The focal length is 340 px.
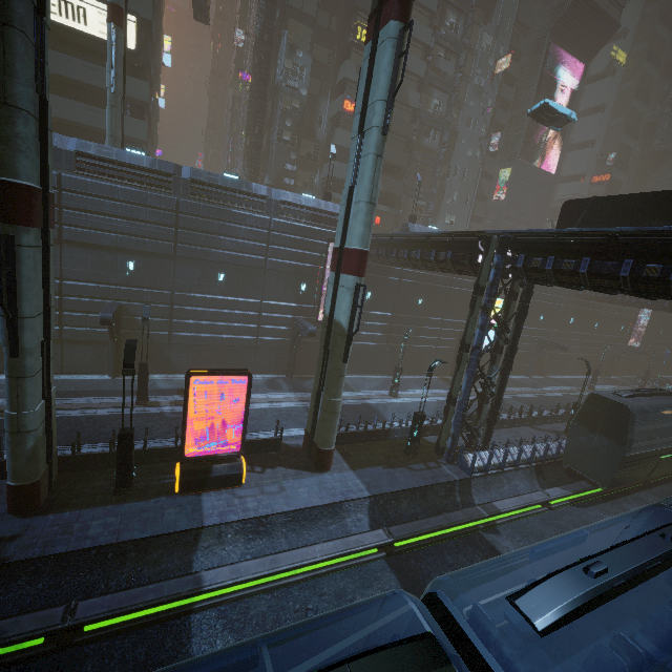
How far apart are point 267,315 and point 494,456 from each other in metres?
17.7

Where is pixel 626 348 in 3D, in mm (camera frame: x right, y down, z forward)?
(40179, 1671, 46500)

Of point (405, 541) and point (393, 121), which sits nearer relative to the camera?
point (405, 541)

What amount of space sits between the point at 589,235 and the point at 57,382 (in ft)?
92.6

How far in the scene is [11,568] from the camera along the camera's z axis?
940cm

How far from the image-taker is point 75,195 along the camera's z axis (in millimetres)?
19156

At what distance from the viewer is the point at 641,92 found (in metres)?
61.3

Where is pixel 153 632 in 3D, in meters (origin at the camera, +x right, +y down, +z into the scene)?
(-5.01, 8.15, 9.23)

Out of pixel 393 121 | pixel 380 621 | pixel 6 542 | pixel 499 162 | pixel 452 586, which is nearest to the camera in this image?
pixel 380 621

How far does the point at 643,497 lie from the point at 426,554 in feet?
53.6

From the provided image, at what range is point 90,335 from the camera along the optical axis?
21.2m

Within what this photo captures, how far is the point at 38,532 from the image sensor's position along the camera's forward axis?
1038 cm

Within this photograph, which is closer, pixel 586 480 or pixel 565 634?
pixel 565 634

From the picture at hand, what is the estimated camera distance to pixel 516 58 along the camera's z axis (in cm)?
4591

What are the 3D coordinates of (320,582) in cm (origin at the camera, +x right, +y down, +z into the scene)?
(-52, 841, 1148)

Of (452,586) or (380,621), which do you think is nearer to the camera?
(380,621)

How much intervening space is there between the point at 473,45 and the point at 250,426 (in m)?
50.4

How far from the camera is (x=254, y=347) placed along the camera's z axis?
25.9m

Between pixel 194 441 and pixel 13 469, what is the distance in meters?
6.85

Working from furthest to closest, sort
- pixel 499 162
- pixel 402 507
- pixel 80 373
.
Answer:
pixel 499 162, pixel 80 373, pixel 402 507

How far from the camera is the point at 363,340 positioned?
29.9m

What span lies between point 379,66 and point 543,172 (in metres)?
48.0

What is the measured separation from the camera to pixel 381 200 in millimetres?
37969
